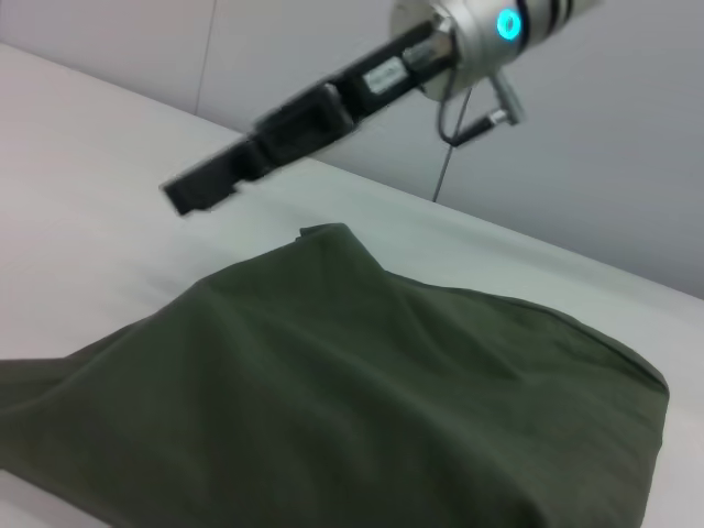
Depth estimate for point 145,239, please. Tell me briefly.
Estimated at 46.8 cm.
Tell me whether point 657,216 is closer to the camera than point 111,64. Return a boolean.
true
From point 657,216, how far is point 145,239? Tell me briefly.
It's about 60.1 cm.
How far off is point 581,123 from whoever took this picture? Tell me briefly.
80.4 cm.
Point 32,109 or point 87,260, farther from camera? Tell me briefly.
Probably point 32,109.
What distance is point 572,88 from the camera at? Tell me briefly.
Close to 80.0 cm.
